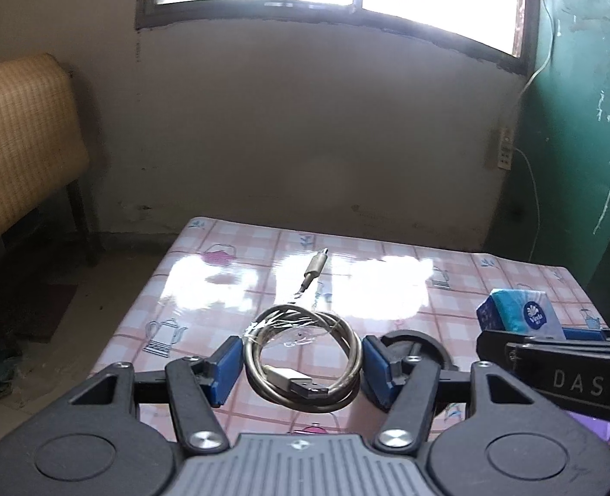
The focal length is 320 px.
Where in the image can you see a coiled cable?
(305, 354)

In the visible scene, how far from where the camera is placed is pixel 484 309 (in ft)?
0.519

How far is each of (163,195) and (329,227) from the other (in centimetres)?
62.6

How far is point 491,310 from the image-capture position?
0.152 m

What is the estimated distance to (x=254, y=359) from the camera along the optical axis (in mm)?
135

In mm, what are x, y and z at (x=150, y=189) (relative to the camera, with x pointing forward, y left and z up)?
(1073, 563, 220)

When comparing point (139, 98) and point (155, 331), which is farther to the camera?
point (139, 98)

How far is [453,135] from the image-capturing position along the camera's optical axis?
1.022 m

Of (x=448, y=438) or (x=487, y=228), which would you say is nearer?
(x=448, y=438)

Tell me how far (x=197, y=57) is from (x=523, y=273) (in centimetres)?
106.5

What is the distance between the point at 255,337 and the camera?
0.480 ft

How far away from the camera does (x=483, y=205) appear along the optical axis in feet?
3.847

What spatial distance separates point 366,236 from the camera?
4.047 feet

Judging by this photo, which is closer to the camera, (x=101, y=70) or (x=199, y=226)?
(x=199, y=226)

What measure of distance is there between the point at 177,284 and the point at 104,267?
2.851 ft

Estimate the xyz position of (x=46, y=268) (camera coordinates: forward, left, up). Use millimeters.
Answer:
(1005, 1055, -59)

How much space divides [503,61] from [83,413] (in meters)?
1.342

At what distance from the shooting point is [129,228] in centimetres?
114.3
